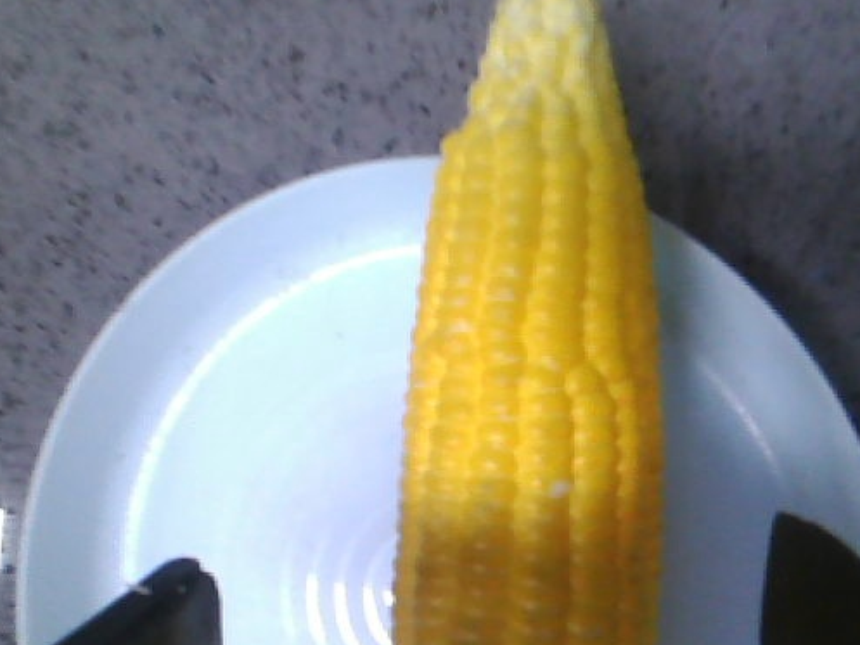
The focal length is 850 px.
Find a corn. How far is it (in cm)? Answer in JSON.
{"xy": [526, 578], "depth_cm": 12.5}
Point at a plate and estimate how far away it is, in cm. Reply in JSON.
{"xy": [227, 427], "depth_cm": 20.2}
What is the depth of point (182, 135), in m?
0.215
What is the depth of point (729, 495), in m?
0.178
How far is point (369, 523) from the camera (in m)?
0.192
